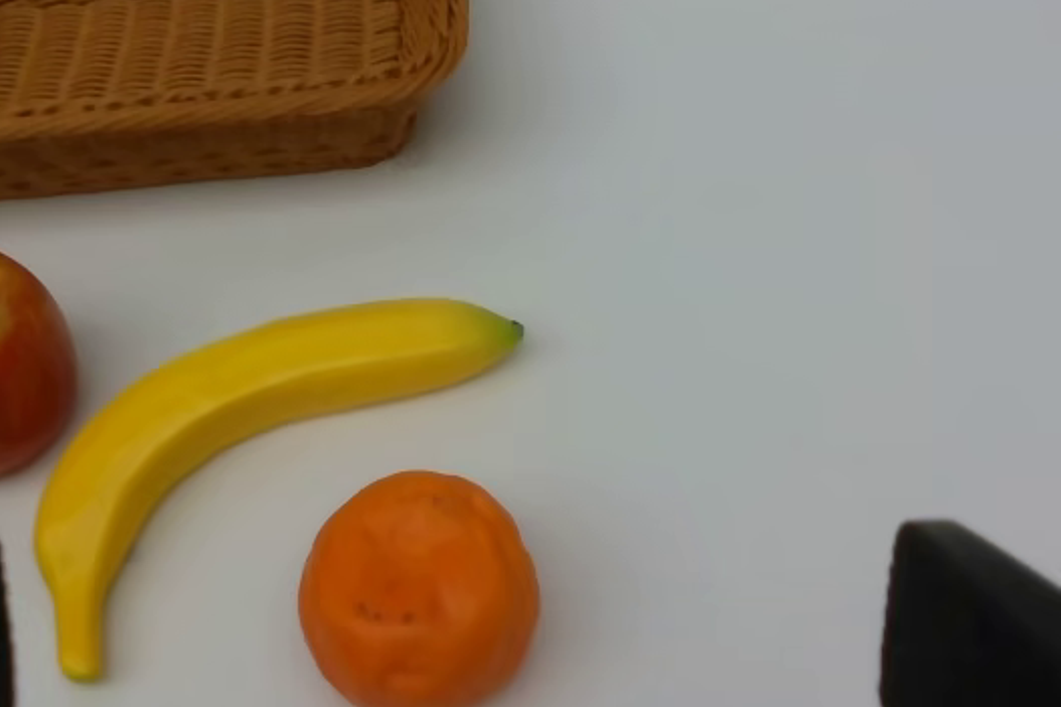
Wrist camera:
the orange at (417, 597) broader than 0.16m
No.

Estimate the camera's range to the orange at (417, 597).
Looks like 358mm.

